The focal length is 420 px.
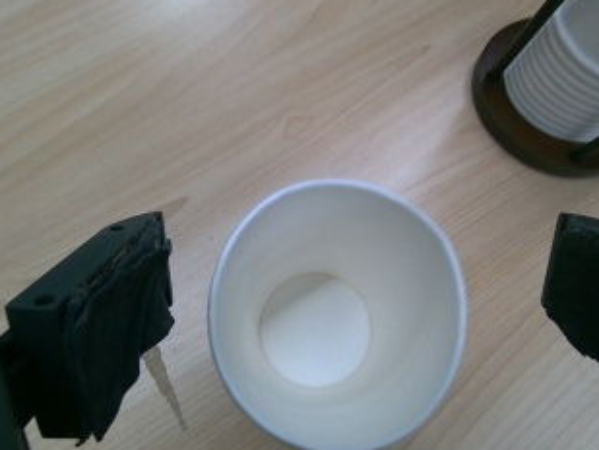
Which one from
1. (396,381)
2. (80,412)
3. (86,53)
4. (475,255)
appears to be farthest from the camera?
(86,53)

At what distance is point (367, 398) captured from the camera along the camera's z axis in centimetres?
15.0

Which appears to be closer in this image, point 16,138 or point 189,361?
point 189,361

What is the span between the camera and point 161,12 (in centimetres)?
25.9

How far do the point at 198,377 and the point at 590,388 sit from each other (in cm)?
18.7

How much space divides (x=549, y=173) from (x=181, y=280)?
209 mm

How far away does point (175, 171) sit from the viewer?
22.5 centimetres

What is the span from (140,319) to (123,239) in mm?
15

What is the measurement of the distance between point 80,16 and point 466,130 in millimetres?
241

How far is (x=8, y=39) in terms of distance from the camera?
24.7cm

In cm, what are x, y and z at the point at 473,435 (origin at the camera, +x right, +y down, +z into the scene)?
(8.0, 9.6, 18.9)

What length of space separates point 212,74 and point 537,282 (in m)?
0.213

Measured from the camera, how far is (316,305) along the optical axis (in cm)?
20.2

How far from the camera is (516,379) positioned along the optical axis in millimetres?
198

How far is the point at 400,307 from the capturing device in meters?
0.166

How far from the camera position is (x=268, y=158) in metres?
0.230

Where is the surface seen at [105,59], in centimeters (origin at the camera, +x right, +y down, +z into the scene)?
(-11.3, -9.6, 24.6)

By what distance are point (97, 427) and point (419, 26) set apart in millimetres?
277

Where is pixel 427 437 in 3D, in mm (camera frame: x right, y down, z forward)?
(58, 96, 188)

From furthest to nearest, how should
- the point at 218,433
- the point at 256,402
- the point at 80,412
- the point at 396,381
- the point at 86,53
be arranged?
the point at 86,53, the point at 218,433, the point at 396,381, the point at 256,402, the point at 80,412

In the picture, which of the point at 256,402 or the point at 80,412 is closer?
the point at 80,412

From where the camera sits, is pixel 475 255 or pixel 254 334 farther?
pixel 475 255

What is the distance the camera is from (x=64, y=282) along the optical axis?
66mm
